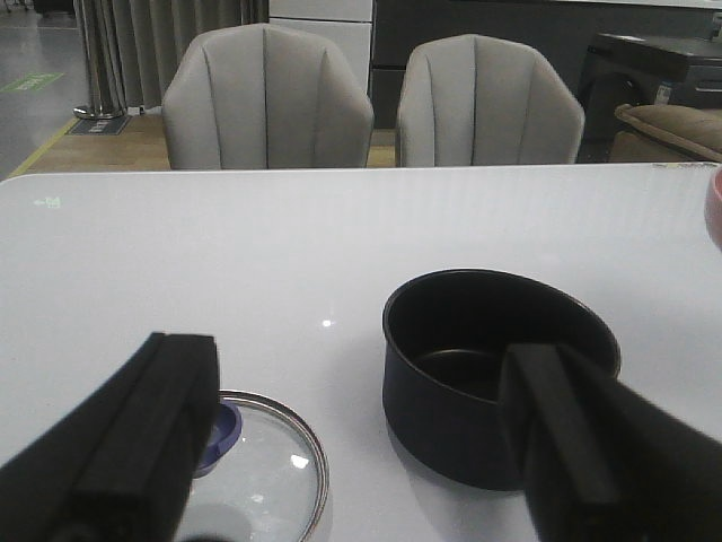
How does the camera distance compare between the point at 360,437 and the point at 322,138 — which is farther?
the point at 322,138

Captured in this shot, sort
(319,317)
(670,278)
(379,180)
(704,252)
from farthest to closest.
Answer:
(379,180), (704,252), (670,278), (319,317)

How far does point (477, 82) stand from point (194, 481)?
4.056ft

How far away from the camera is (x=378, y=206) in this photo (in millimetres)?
821

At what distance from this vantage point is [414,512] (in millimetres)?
369

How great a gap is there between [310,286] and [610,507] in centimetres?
54.7

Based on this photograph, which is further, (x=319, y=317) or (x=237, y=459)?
(x=319, y=317)

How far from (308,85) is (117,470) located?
1.31 meters

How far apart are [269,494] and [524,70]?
126.4 centimetres

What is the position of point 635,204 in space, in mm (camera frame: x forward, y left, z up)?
(876, -430, 64)

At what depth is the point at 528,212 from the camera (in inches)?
32.54

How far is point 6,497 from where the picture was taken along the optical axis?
64mm

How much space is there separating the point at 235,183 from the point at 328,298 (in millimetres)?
353

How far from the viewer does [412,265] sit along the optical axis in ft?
2.19

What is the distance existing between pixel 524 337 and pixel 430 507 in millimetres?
168

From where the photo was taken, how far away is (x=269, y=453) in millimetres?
406

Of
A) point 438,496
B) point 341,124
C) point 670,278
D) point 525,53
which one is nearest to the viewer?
point 438,496

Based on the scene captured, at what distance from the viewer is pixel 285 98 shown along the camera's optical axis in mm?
1326

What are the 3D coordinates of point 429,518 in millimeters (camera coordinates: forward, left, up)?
(365, -44, -179)

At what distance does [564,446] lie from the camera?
80 millimetres

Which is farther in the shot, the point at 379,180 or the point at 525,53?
the point at 525,53

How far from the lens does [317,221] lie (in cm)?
76.0

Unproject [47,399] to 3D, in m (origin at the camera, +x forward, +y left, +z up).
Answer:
(0.445, 0.250, -0.122)
